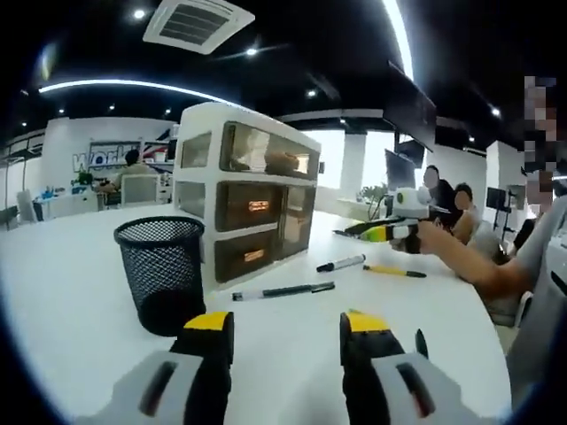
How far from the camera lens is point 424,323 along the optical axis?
16.7 cm

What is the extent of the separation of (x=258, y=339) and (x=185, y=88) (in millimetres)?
4030

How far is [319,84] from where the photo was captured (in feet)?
8.966

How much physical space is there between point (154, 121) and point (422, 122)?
5225 mm

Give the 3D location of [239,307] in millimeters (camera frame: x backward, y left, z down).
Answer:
(-195, 54, 95)

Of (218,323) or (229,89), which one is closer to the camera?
(218,323)

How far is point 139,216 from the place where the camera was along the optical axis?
1.724 feet

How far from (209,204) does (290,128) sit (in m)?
0.165

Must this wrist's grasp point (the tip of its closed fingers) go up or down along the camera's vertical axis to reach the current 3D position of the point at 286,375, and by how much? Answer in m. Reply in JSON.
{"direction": "down", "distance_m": 0.069}

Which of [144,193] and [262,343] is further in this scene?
[144,193]

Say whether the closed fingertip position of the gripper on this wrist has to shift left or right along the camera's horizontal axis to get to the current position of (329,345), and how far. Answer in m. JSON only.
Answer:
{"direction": "right", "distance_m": 0.043}

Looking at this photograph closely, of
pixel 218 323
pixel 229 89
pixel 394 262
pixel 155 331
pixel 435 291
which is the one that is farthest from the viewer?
pixel 229 89

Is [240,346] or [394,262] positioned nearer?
[240,346]

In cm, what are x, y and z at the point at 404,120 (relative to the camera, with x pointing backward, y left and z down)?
(-70.8, -59.7, -53.0)

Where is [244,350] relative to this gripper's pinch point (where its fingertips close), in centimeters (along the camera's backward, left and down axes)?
(-1.1, 3.6, 6.0)

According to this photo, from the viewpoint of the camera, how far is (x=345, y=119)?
3.939 m

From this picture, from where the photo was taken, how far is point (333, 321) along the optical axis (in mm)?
185

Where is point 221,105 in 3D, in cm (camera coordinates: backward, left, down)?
(-17.8, 7.7, -14.0)

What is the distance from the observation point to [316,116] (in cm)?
397.7

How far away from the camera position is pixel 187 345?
0.062m

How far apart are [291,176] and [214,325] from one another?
250 mm

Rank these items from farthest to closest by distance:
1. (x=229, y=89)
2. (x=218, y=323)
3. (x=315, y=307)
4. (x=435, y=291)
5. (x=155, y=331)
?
(x=229, y=89)
(x=435, y=291)
(x=315, y=307)
(x=155, y=331)
(x=218, y=323)

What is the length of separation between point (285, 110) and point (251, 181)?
4.654 meters

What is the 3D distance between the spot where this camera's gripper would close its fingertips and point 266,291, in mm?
106

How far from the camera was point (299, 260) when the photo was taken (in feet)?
1.145

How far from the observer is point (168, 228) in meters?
0.176

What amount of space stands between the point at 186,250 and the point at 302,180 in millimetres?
235
